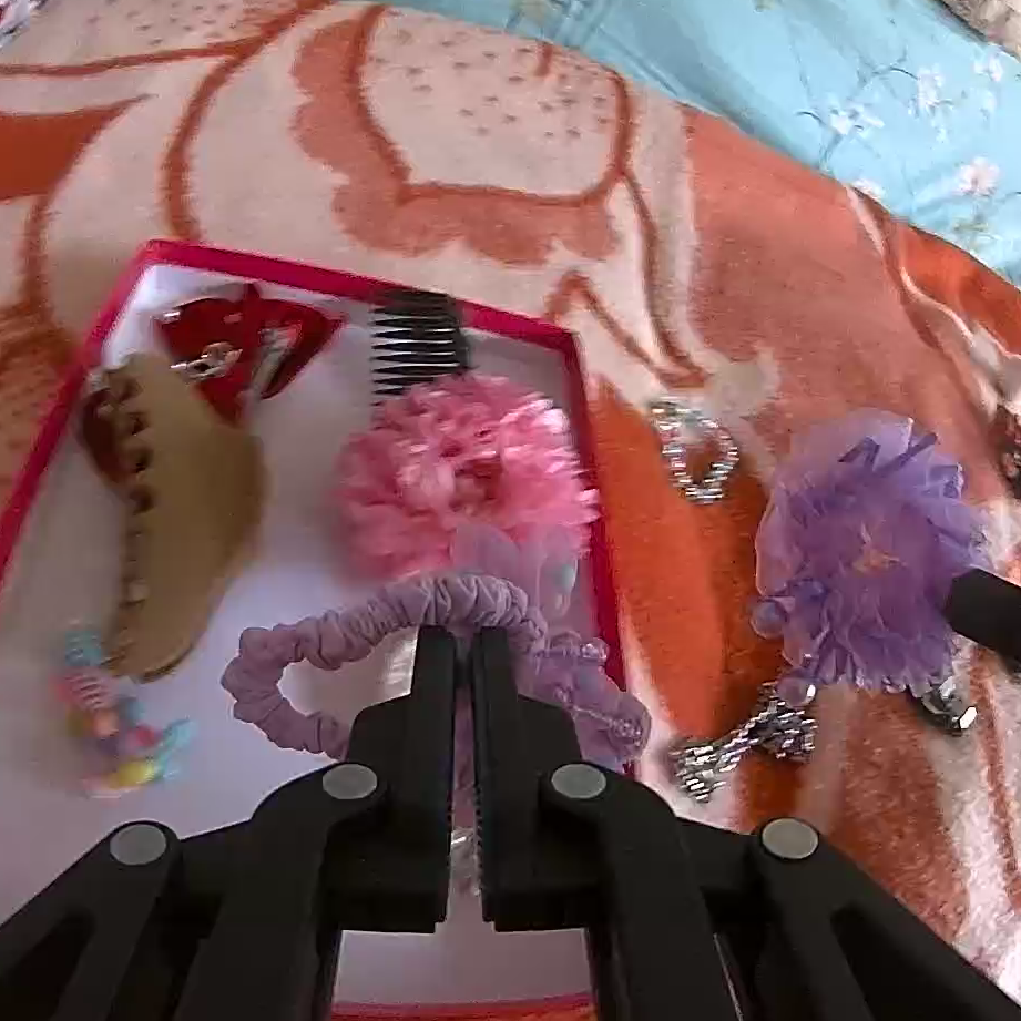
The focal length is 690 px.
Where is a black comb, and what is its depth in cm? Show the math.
Position in the image: (420, 349)
Edges: (371, 350), (463, 325)
Apparent span = √((463 - 371)² + (350 - 325)²) = 95 px
Physical span ≈ 4.3 cm
Depth = focal length × physical span / apparent span = 690 × 4.3 / 95 = 31.2 cm
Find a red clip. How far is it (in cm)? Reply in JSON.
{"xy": [248, 349], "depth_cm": 27.0}
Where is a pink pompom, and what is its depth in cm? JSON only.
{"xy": [448, 466], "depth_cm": 22.8}
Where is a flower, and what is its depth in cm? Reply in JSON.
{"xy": [370, 621], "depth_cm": 12.5}
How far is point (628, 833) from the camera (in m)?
0.068
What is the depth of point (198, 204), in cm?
33.9
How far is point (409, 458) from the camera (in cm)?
22.4
